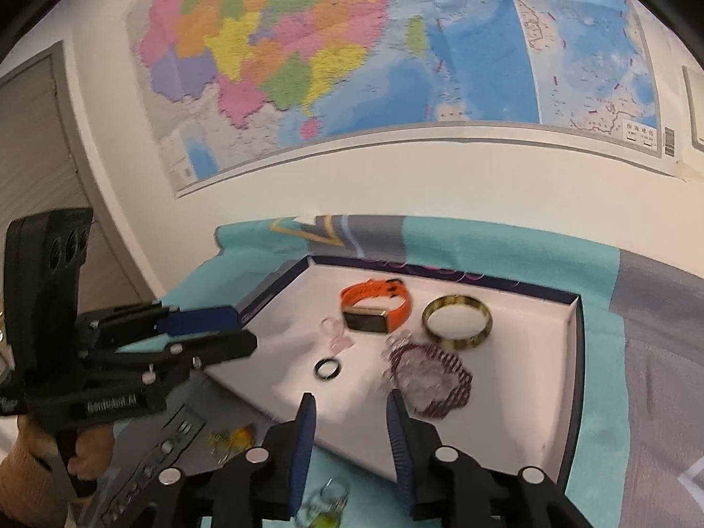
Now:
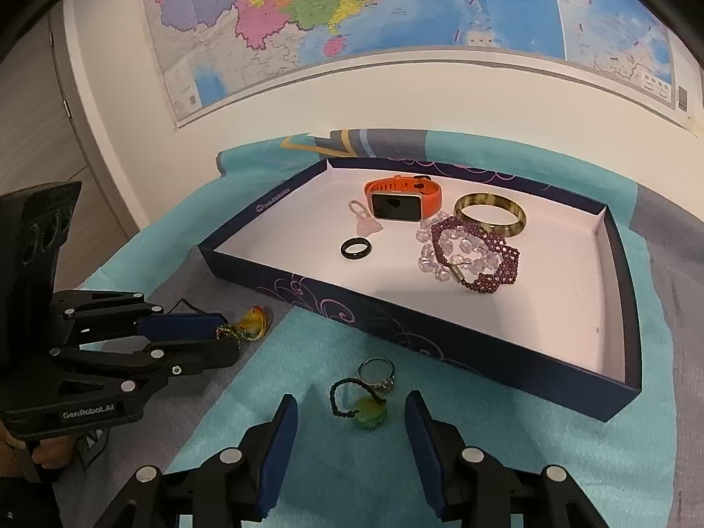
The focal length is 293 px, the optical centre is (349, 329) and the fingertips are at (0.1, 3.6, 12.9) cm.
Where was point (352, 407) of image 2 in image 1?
[312, 522]
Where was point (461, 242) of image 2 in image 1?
[419, 365]
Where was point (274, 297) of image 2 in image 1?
[259, 412]
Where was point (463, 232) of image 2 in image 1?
[422, 354]
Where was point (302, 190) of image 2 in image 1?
[284, 293]
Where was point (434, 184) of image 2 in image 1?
[404, 290]
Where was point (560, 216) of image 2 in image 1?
[533, 309]
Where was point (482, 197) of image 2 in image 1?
[452, 299]
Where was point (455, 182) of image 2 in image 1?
[427, 282]
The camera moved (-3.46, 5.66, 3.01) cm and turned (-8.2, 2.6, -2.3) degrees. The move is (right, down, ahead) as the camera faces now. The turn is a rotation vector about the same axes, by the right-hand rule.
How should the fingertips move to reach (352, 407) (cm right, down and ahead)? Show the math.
In image 1: (312, 522)
Lens distortion: too large to triangulate
Depth by eye ≈ 13.4 cm
Right of the camera = (x - centre x) × depth / focal length = (352 - 349) × 13.4 / 293 = 0.1 cm
Down from the camera = (y - centre y) × depth / focal length = (407 - 329) × 13.4 / 293 = 3.6 cm
From the fingertips = (right, down, depth) - fingertips = (0.1, 3.6, 13.4) - (0.1, 3.6, 12.9) = (0.0, 0.0, 0.5) cm
Between the fingers? yes
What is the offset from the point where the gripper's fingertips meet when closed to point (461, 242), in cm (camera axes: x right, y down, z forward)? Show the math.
In image 1: (419, 365)
Lens distortion: too large to triangulate
Depth by eye ≈ 17.8 cm
Right of the camera ≈ 7.4 cm
Down from the camera ≈ -5.8 cm
From the fingertips = (right, down, depth) - fingertips = (7.4, -5.8, 17.8) - (0.1, 3.6, 12.9) = (7.3, -9.4, 4.9) cm
Between the fingers? no
